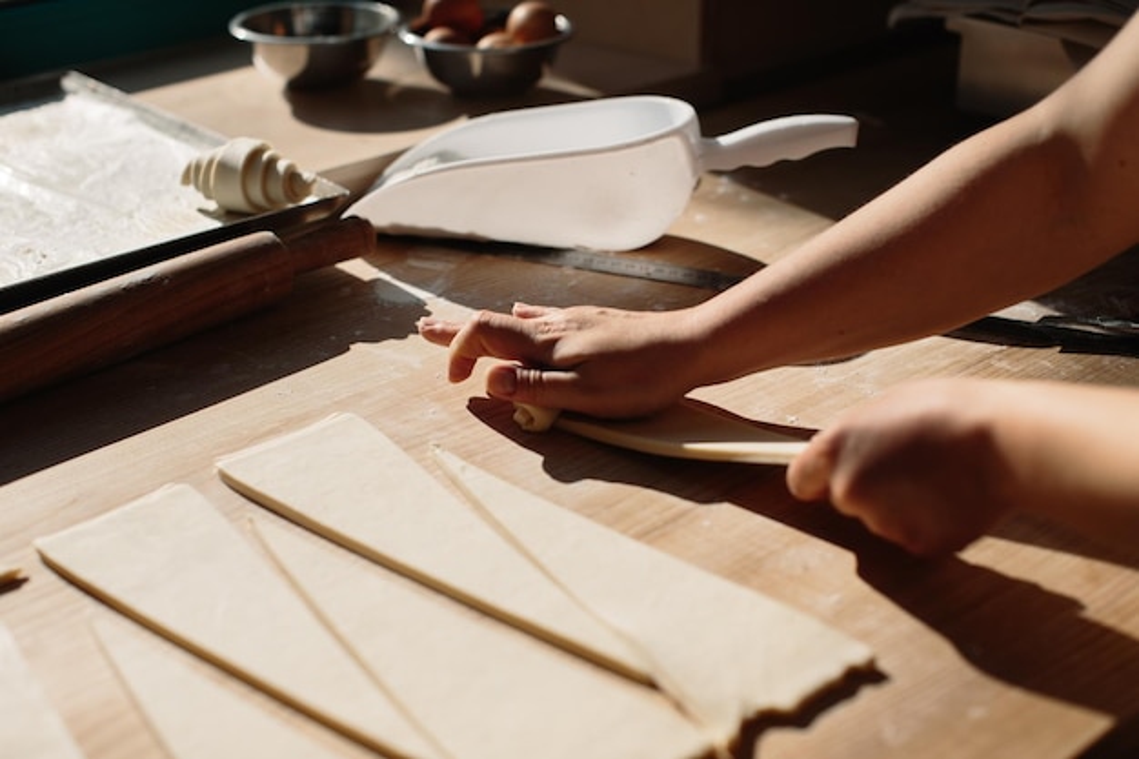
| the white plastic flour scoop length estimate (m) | 0.4 |
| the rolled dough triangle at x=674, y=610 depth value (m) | 1.0 |
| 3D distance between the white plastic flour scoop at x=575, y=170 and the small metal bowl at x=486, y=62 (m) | 0.4 |
